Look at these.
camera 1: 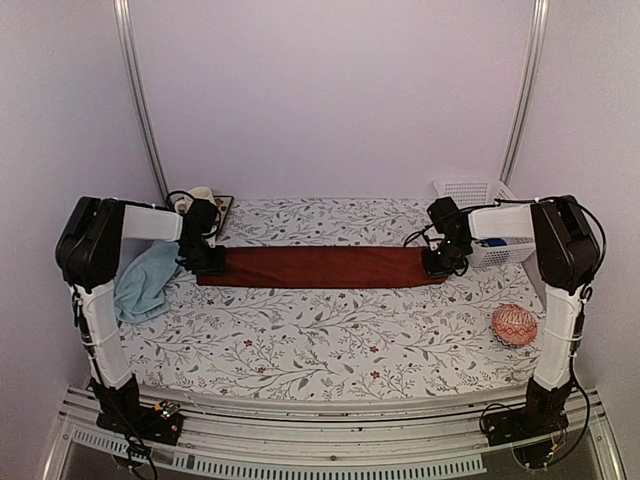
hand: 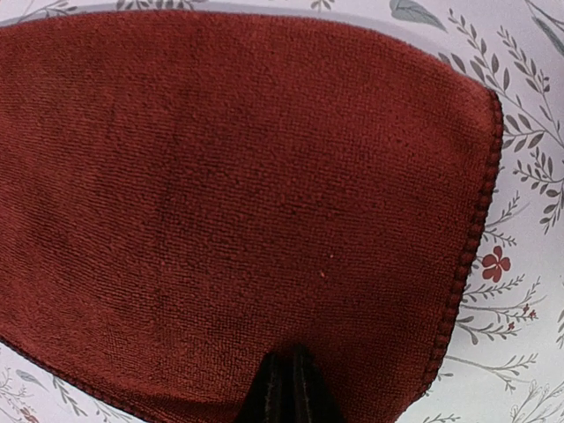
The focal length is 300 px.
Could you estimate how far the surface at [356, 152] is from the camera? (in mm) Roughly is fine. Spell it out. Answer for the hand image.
Eighty-four millimetres
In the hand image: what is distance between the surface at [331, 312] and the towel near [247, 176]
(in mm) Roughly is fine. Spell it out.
Forty-nine millimetres
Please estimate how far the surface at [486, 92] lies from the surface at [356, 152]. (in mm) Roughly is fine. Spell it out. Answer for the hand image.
Fifty-six millimetres
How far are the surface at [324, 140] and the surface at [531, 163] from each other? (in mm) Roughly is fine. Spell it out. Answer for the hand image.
Eighty-seven millimetres
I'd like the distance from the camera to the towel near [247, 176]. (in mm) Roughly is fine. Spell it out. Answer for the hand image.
Eighty-six millimetres
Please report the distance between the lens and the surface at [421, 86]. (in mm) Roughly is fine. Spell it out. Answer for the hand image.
Eighty-two millimetres
